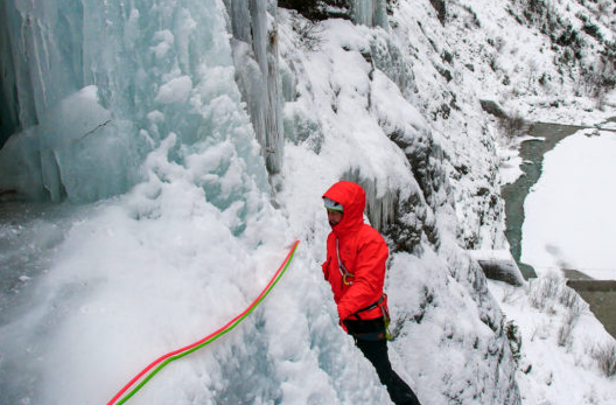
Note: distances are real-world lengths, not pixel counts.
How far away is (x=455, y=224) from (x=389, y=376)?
186 inches

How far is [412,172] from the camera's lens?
21.8ft

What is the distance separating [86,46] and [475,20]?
87.5ft

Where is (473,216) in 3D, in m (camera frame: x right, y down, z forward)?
(4.10, 0.34, 11.35)

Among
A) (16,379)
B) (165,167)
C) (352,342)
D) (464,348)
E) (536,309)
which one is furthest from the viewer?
(536,309)

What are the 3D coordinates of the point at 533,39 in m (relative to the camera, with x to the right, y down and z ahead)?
(13.52, -9.77, 26.63)

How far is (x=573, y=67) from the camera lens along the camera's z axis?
26800 mm

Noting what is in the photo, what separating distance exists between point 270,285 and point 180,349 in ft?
1.96

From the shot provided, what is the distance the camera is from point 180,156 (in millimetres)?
2333

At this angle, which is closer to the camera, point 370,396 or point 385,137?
point 370,396

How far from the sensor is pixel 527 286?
397 inches

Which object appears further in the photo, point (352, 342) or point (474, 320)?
point (474, 320)

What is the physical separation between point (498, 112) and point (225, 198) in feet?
67.1

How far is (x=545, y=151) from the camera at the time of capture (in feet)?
60.6

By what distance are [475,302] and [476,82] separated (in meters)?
17.9

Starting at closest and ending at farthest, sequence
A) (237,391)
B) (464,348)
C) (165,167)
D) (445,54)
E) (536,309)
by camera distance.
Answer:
1. (237,391)
2. (165,167)
3. (464,348)
4. (536,309)
5. (445,54)

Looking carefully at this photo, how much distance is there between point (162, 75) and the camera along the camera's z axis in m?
2.25

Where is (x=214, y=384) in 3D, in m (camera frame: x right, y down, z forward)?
(-0.34, 0.67, 1.78)

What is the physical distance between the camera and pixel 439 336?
5149 mm

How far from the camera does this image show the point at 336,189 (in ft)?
8.81

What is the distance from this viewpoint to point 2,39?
2217 millimetres

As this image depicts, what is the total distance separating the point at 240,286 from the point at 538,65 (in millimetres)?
27757
